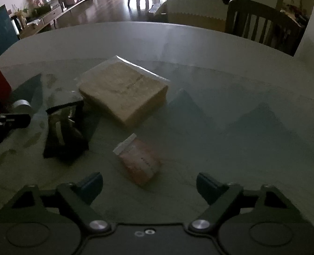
depth of the pink packet at (x=139, y=160)
Answer:
Depth: 16.0 cm.
If I'm looking through this camera, how far away is the counter at (x=224, y=87)?
Answer:
That's 25.3 cm.
Tell me the distance from the camera to the point at (x=182, y=162).
Answer:
Depth: 18.5 cm.
Compare the depth of the point at (x=15, y=100) and the point at (x=121, y=120); which is closer to the camera?
Answer:
The point at (x=121, y=120) is closer to the camera.
How far does the camera sit from the point at (x=285, y=176)?
Answer:
About 17.0 cm from the camera.
Please tell me the depth of the point at (x=90, y=104) as seen from the camera.
Answer:
About 23.0 cm from the camera.
Depth reading at the point at (x=14, y=184)?
Answer:
Around 16.2 cm.
Checking: how far is the point at (x=47, y=140) from my camera right now?
Answer:
Estimated at 17.5 cm.
